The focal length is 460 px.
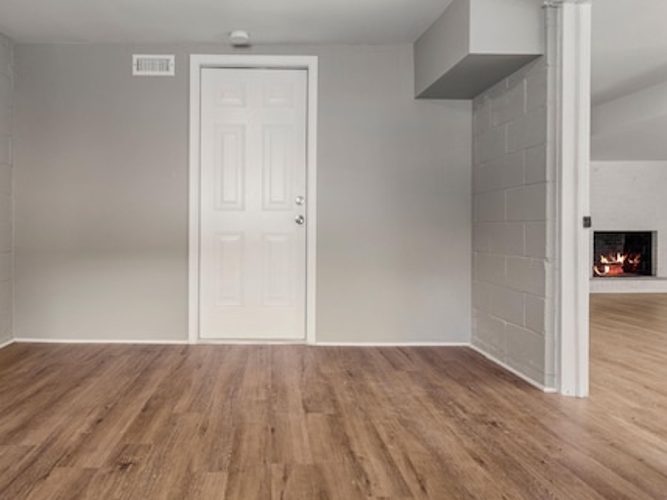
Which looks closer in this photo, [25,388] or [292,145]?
[25,388]

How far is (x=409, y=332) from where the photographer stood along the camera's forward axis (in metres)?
3.63

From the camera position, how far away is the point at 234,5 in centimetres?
273

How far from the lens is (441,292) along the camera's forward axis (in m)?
3.65

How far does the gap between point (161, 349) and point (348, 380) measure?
55.2 inches

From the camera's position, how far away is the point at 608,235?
7672mm

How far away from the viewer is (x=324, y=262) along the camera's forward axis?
11.5 feet

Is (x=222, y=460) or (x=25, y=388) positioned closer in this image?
(x=222, y=460)

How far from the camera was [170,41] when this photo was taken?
3239 millimetres

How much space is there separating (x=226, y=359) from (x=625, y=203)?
6.86 m

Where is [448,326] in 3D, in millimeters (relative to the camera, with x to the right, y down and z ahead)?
(839, 569, 3660)

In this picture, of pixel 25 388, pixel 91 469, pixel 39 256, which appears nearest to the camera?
pixel 91 469

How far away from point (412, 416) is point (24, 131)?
331cm

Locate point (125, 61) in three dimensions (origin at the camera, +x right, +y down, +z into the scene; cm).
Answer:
(-159, -144, 323)

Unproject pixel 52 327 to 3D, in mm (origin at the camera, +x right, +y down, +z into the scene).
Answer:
(-2146, 596, 3257)

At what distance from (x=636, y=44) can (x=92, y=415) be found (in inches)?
183

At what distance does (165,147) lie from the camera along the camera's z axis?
131 inches

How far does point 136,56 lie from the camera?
324cm

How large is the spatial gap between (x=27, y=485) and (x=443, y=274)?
2.92m

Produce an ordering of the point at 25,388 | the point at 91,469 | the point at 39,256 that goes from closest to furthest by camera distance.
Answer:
the point at 91,469
the point at 25,388
the point at 39,256

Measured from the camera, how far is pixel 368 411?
2.30 metres

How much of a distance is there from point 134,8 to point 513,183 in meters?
2.64

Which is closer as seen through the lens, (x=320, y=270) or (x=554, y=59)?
(x=554, y=59)
